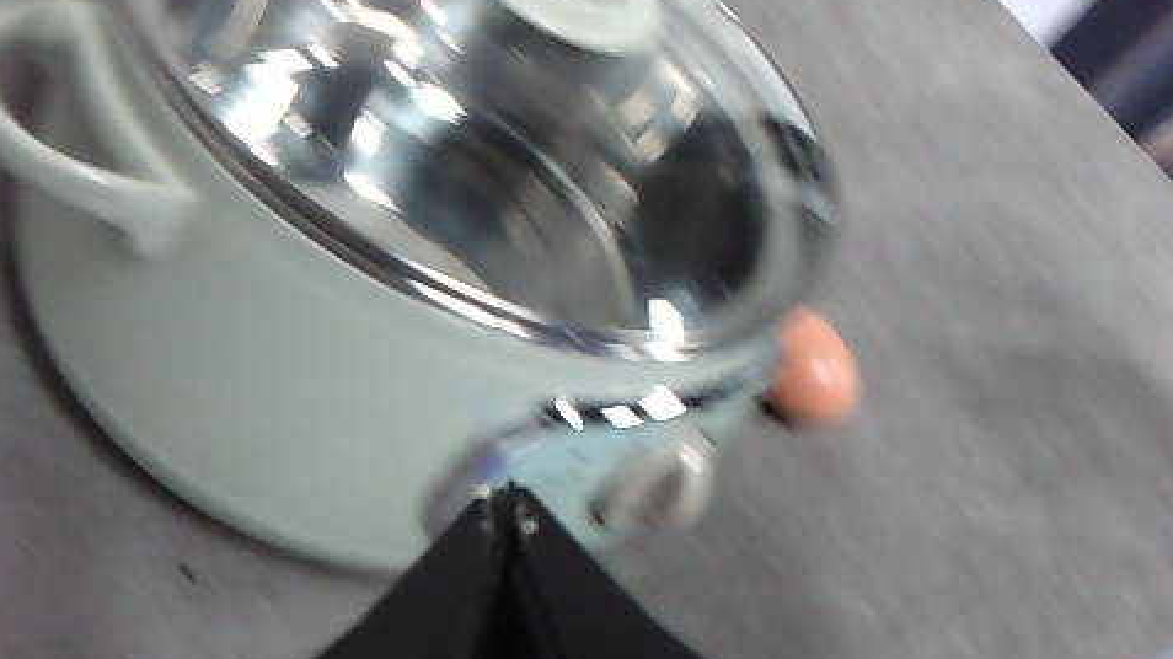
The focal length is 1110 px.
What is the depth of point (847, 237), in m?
0.65
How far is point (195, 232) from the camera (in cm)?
26.6
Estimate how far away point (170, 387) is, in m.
0.30
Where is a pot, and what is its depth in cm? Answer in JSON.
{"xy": [266, 352], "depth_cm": 27.5}
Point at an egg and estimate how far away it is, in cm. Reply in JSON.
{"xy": [817, 367], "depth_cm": 50.0}
